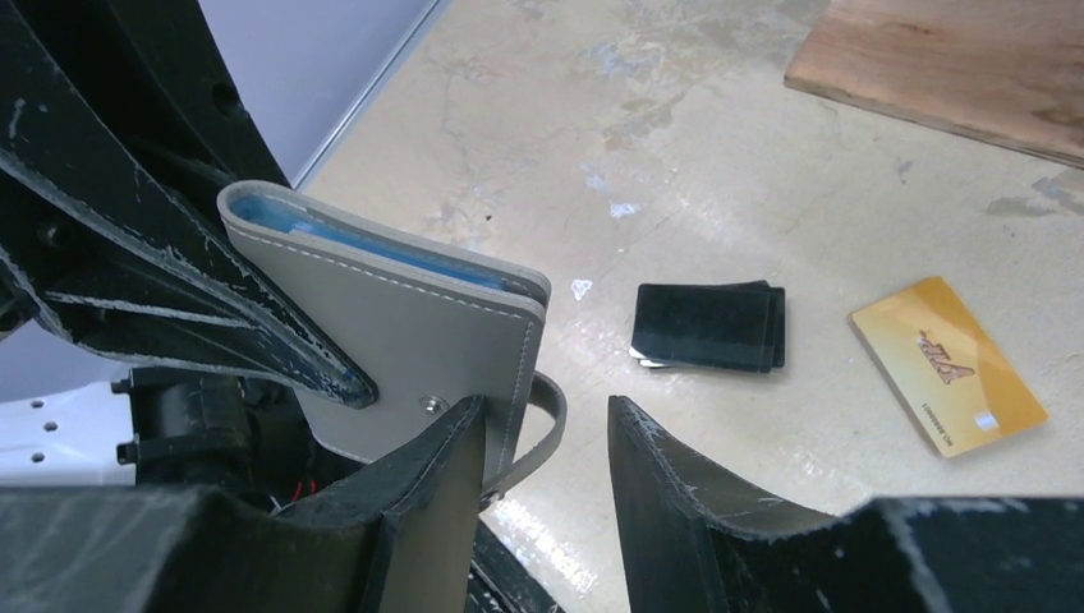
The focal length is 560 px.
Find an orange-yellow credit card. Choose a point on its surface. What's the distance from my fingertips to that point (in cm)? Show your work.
Where the fingertips would meet: at (545, 412), depth ≈ 14.8 cm
Orange-yellow credit card: at (961, 390), depth ≈ 30.3 cm
Ahead = object depth − fingertip depth = 30.3 − 14.8 = 15.5 cm
Right of the fingertips ≈ 22.8 cm
Down from the fingertips ≈ 1.6 cm
Straight-line distance = √(ahead² + right² + down²) = √(15.5² + 22.8² + 1.6²) = 27.6 cm
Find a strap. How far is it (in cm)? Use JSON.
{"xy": [547, 396], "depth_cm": 15.7}
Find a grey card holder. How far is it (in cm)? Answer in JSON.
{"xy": [431, 309], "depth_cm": 12.2}
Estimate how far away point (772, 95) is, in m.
0.415
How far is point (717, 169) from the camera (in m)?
0.414
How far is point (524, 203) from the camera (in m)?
0.473
